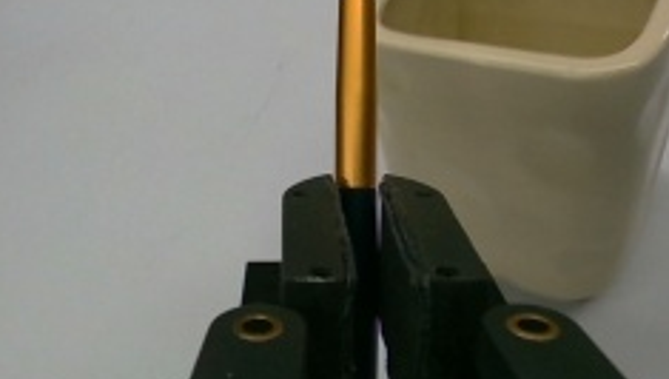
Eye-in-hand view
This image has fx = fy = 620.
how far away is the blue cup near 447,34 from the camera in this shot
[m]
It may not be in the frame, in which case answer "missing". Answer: missing
Distance of the cream cup near 539,64 from the lens, in m? It may not be in the frame, in which case answer "missing". Answer: 0.145 m
